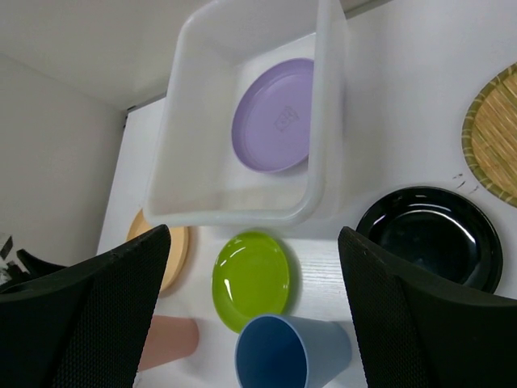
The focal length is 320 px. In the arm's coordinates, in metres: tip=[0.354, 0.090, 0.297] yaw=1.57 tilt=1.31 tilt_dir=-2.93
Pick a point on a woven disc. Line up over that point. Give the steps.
Woven disc: pixel (489, 135)
Where the gripper would land: (412, 279)
Error right in the picture ≈ 0.104 m
Error up in the picture ≈ 0.143 m
Picture right, in the arm's axes = (cos(yaw), sin(yaw)) = (cos(1.57), sin(1.57)) = (0.001, 1.000)
Picture up, in the arm's axes = (-sin(yaw), cos(yaw)) = (-1.000, 0.001)
Move = error right * picture right + error up * picture up = 0.104 * (0.001, 1.000) + 0.143 * (-1.000, 0.001) = (-0.143, 0.104) m
New position = tip + move = (0.354, 0.090) + (-0.143, 0.104) = (0.211, 0.194) m
Distance to move = sqrt((-0.143)^2 + 0.104^2) = 0.177 m
Lined up to begin with (within 0.02 m)? 0.177 >= 0.02, so no
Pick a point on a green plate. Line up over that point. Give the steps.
Green plate: pixel (250, 276)
Where the gripper would land: (412, 279)
Error right in the picture ≈ -0.230 m
Error up in the picture ≈ 0.017 m
Picture right, in the arm's axes = (cos(yaw), sin(yaw)) = (cos(1.57), sin(1.57)) = (0.001, 1.000)
Picture up, in the arm's axes = (-sin(yaw), cos(yaw)) = (-1.000, 0.001)
Move = error right * picture right + error up * picture up = -0.230 * (0.001, 1.000) + 0.017 * (-1.000, 0.001) = (-0.017, -0.230) m
New position = tip + move = (0.354, 0.090) + (-0.017, -0.230) = (0.337, -0.140) m
Distance to move = sqrt((-0.017)^2 + (-0.230)^2) = 0.231 m
Lined up to begin with (within 0.02 m)? 0.231 >= 0.02, so no
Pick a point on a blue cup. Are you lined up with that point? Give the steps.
Blue cup: pixel (283, 351)
Where the gripper would land: (412, 279)
Error right in the picture ≈ -0.135 m
Error up in the picture ≈ -0.076 m
Picture right, in the arm's axes = (cos(yaw), sin(yaw)) = (cos(1.57), sin(1.57)) = (0.001, 1.000)
Picture up, in the arm's axes = (-sin(yaw), cos(yaw)) = (-1.000, 0.001)
Move = error right * picture right + error up * picture up = -0.135 * (0.001, 1.000) + (-0.076) * (-1.000, 0.001) = (0.076, -0.135) m
New position = tip + move = (0.354, 0.090) + (0.076, -0.135) = (0.430, -0.045) m
Distance to move = sqrt(0.076^2 + (-0.135)^2) = 0.155 m
Lined up (within 0.02 m)? 0.155 >= 0.02, so no
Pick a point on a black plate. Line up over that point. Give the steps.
Black plate: pixel (430, 226)
Where the gripper would land: (412, 279)
Error right in the picture ≈ 0.030 m
Error up in the picture ≈ 0.055 m
Picture right, in the arm's axes = (cos(yaw), sin(yaw)) = (cos(1.57), sin(1.57)) = (0.001, 1.000)
Picture up, in the arm's axes = (-sin(yaw), cos(yaw)) = (-1.000, 0.001)
Move = error right * picture right + error up * picture up = 0.030 * (0.001, 1.000) + 0.055 * (-1.000, 0.001) = (-0.055, 0.030) m
New position = tip + move = (0.354, 0.090) + (-0.055, 0.030) = (0.299, 0.120) m
Distance to move = sqrt((-0.055)^2 + 0.030^2) = 0.063 m
Lined up to begin with (within 0.02 m)? 0.063 >= 0.02, so no
